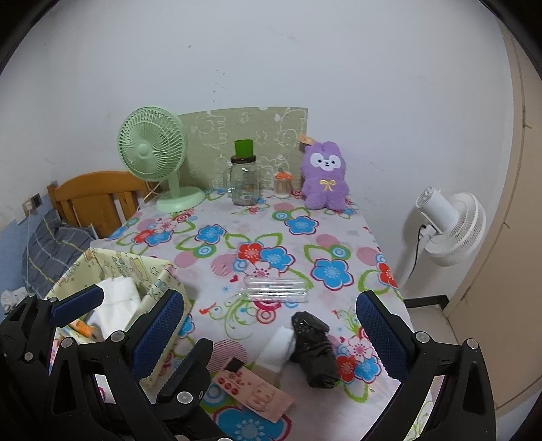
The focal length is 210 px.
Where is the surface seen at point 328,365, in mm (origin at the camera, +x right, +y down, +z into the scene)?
(67, 151, 196)

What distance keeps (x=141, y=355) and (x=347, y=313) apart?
29.4 centimetres

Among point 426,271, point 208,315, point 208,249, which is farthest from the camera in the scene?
point 426,271

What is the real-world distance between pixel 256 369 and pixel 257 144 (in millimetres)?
624

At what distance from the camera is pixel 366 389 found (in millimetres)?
182

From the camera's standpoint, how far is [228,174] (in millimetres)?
705

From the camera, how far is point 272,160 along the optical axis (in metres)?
0.668

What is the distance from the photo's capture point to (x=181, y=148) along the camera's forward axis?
1.563ft

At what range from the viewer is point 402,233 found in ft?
2.504

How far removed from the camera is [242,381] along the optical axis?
195 mm

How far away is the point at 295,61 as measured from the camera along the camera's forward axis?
1.575 feet

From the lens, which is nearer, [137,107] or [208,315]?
[208,315]

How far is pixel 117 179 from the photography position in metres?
0.694

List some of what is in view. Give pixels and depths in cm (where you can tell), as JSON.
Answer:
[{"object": "yellow cartoon-print fabric box", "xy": [159, 282], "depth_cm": 22.0}, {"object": "white floor fan", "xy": [451, 230]}, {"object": "small container", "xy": [283, 185], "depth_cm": 62.4}, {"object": "clear plastic case", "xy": [274, 289]}, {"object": "crumpled black bag", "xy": [315, 353], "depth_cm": 21.1}, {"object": "white soft pack", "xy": [277, 345], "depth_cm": 23.6}]

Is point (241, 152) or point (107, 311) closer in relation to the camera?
point (107, 311)

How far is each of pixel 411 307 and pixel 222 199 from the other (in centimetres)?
126.9

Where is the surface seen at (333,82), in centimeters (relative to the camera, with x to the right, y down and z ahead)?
(19.9, -46.5, 50.6)

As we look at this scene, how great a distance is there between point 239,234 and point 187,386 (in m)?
0.416
